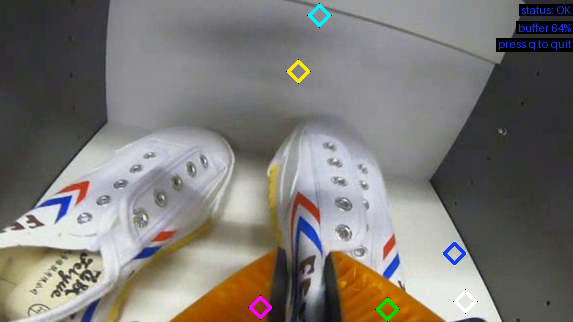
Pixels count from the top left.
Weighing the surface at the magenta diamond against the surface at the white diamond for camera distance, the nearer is the surface at the magenta diamond.
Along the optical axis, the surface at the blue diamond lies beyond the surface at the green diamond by 132 mm.
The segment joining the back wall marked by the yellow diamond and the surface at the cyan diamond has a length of 52 mm.
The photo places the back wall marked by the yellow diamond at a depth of 236 mm.
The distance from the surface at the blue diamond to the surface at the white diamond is 53 mm.
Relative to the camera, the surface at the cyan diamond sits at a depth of 208 mm.
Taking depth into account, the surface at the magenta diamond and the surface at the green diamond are 43 mm apart.
